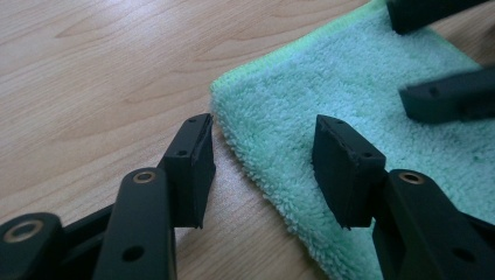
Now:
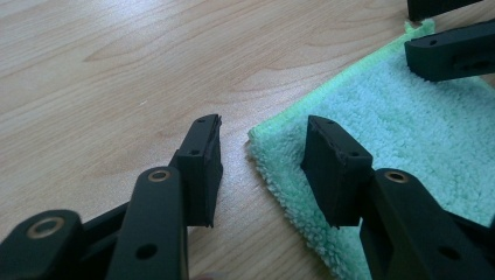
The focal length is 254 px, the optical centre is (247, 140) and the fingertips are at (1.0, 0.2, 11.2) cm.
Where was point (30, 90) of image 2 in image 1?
[4, 64]
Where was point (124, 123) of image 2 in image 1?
[92, 92]
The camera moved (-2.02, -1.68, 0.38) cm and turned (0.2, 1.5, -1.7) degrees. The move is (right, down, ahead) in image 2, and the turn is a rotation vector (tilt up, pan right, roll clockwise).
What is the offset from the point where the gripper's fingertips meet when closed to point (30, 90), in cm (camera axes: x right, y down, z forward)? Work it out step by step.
Same point in image 1: (4, 64)
Lens distortion: small
Without the rotation = (4, 64) rotated by (-0.2, -1.5, 1.7) degrees = (-6, 56)
Disparity in x = -6 - 30 = -36 px
Pixels from centre = -6 - 247 = -253 px
Depth = (focal length × move right - pixels from centre × move ahead) / disparity = (254 × (-2.02) - (-253) × 0.38) / (-36) = (-513.08 - (-96.14)) / (-36) = -416.94 / (-36) = 11.6 cm
Right of the camera = (x - centre x) × depth / focal length = (30 - 247) × 11.6 / 254 = -9.9 cm
Down from the camera = (y - centre y) × depth / focal length = (90 - 140) × 11.6 / 254 = -2.3 cm
From the fingertips = (right, down, depth) - fingertips = (-9.9, -2.3, 11.6) - (1.0, 0.2, 11.2) = (-10.9, -2.5, 0.4) cm
Between the fingers? no
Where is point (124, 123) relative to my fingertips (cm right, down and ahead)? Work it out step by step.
Same point in image 1: (92, 92)
Lens distortion: small
Without the rotation = (92, 92) rotated by (-0.2, -1.5, 1.7) degrees = (84, 87)
Disparity in x = 84 - 124 = -40 px
Pixels from centre = 84 - 247 = -163 px
Depth = (focal length × move right - pixels from centre × move ahead) / disparity = (254 × (-2.02) - (-163) × 0.38) / (-40) = (-513.08 - (-61.94)) / (-40) = -451.14 / (-40) = 11.3 cm
Right of the camera = (x - centre x) × depth / focal length = (124 - 247) × 11.3 / 254 = -5.5 cm
Down from the camera = (y - centre y) × depth / focal length = (123 - 140) × 11.3 / 254 = -0.8 cm
From the fingertips = (right, down, depth) - fingertips = (-5.5, -0.8, 11.3) - (1.0, 0.2, 11.2) = (-6.5, -1.0, 0.1) cm
Between the fingers? no
